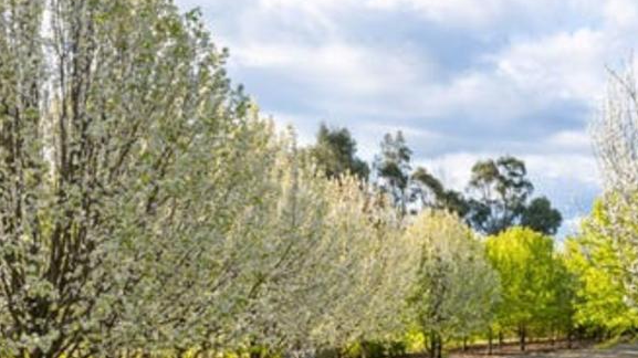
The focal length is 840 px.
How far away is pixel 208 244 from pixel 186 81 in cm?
222

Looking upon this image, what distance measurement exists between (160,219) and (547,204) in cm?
7047

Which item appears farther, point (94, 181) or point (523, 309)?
point (523, 309)

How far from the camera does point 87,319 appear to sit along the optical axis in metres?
10.1

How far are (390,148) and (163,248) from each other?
61462 mm

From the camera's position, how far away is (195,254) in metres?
11.5

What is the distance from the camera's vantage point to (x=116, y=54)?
35.2ft

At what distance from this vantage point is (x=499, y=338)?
49150 mm

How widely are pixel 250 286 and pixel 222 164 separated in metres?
2.63

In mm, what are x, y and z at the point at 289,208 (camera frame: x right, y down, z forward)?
(-615, 634, 17831)

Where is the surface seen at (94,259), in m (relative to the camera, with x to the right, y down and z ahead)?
(-2.68, 0.97, 10.22)

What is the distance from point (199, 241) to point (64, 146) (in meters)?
2.16

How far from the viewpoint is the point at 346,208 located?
79.6 ft

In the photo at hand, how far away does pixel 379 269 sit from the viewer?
81.4 ft

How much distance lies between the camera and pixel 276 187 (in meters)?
16.5

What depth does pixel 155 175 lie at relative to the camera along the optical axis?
11.1 m

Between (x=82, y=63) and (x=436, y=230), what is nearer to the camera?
(x=82, y=63)

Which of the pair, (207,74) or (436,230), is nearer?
(207,74)

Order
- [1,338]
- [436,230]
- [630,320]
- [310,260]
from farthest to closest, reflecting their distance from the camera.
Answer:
[436,230] → [630,320] → [310,260] → [1,338]

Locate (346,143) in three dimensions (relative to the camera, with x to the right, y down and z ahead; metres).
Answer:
(1.96, -2.43, 58.30)

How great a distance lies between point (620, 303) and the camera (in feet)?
90.0

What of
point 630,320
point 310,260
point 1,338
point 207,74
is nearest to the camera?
point 1,338

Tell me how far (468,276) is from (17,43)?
86.5 feet
